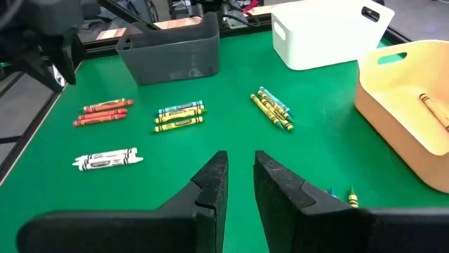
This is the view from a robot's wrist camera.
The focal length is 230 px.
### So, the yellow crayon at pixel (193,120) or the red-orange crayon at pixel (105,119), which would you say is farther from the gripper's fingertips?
the red-orange crayon

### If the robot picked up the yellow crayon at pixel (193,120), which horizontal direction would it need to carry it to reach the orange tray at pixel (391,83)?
right

